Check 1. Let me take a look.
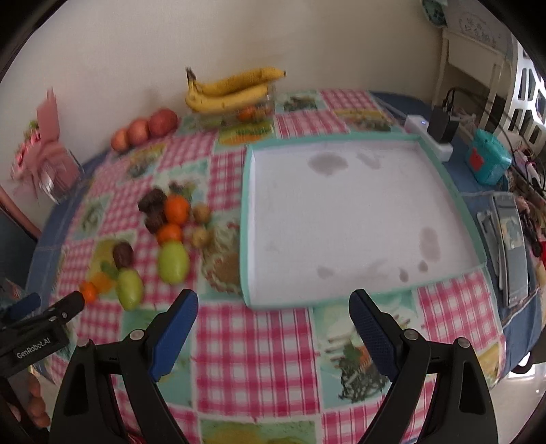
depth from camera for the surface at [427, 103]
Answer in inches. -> 16.4 inches
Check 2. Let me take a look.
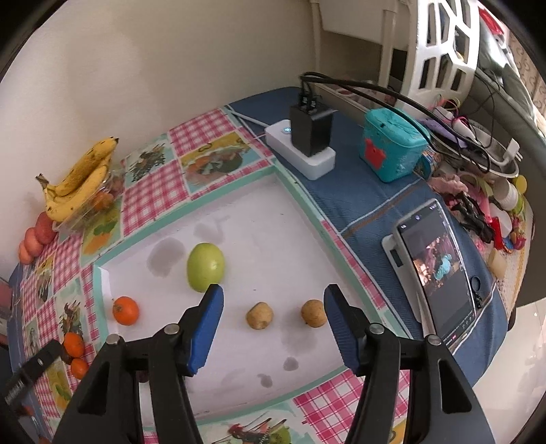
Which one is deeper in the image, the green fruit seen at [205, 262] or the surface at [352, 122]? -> the surface at [352, 122]
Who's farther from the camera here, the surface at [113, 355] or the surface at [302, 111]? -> the surface at [302, 111]
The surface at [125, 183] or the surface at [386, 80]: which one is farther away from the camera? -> the surface at [125, 183]
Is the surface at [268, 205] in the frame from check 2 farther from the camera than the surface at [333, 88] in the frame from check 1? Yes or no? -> no
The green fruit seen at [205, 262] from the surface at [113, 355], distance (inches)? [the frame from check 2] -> 5.5 inches
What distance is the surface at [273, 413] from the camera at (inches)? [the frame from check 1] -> 5.6 inches
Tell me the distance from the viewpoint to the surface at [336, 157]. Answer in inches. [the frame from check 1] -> 11.3 inches
